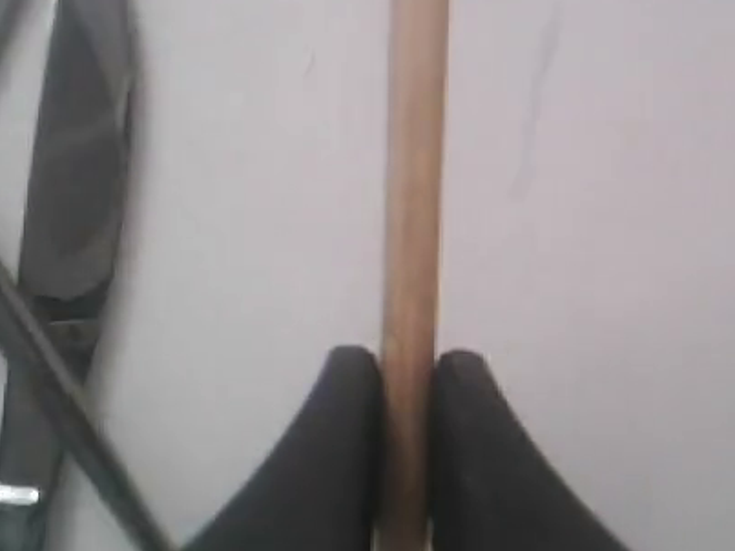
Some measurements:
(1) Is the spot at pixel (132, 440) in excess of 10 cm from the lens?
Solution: yes
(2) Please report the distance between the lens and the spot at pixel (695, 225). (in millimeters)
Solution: 191 mm
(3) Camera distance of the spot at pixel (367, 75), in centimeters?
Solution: 17.6 cm
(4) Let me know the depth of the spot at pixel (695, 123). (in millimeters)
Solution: 187 mm
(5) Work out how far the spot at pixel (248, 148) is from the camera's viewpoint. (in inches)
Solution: 6.9 in
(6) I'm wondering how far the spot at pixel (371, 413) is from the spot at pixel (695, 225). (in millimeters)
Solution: 112 mm
